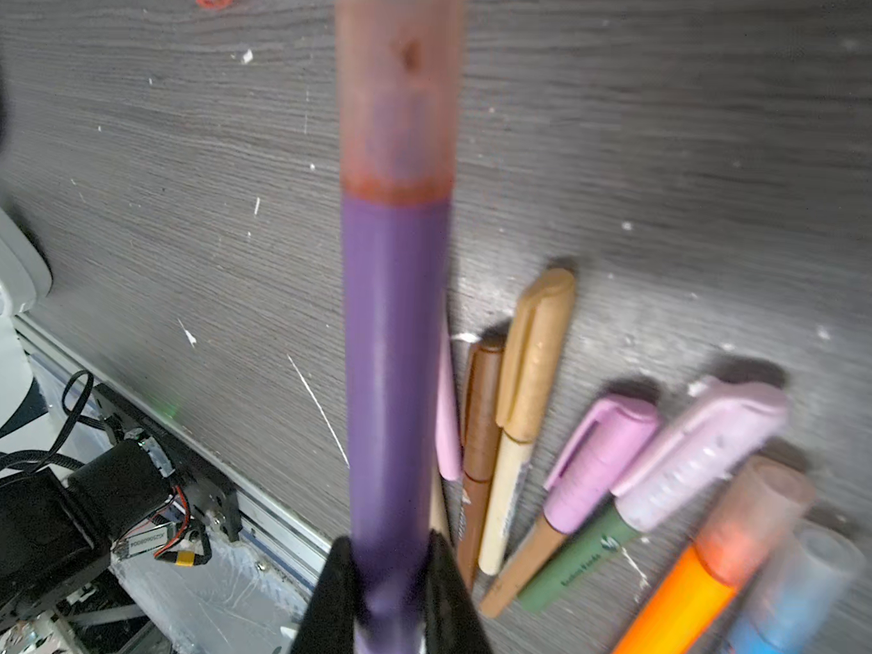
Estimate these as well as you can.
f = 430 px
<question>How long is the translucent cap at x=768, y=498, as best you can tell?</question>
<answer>Approximately 37 mm</answer>
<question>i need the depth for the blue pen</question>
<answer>Approximately 114 mm</answer>
